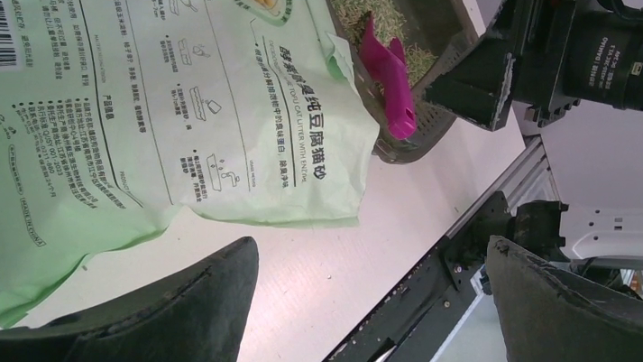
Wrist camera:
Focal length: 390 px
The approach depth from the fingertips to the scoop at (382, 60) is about 0.306 metres.
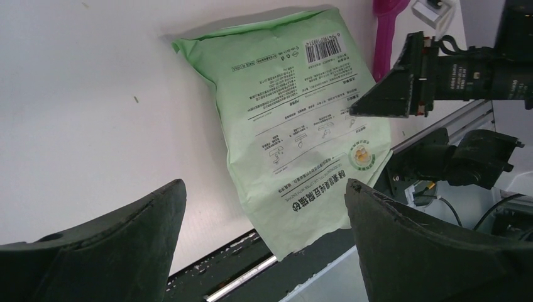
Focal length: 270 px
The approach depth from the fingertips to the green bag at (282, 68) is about 0.219 metres.
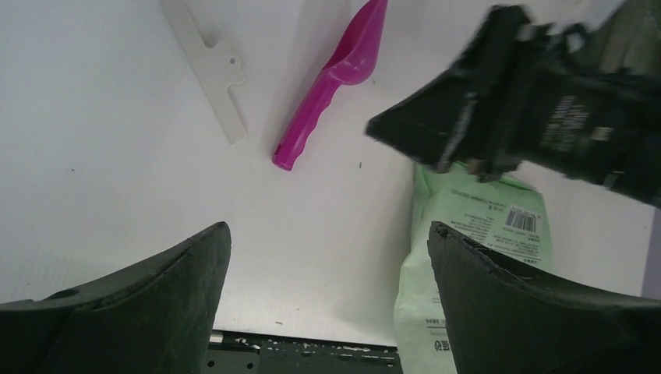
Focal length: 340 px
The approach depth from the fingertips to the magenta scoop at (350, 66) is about 0.239 metres.
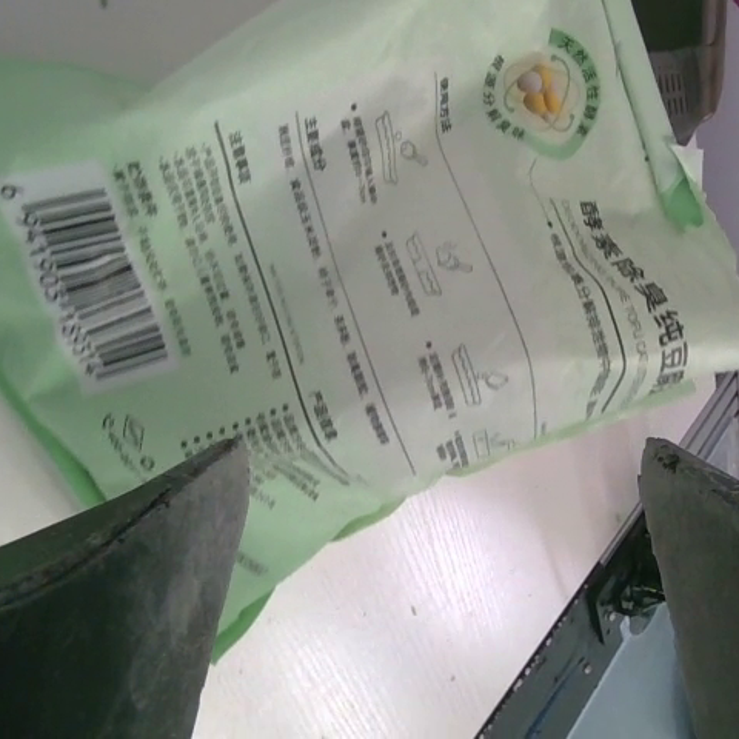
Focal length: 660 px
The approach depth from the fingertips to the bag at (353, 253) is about 0.096 metres.
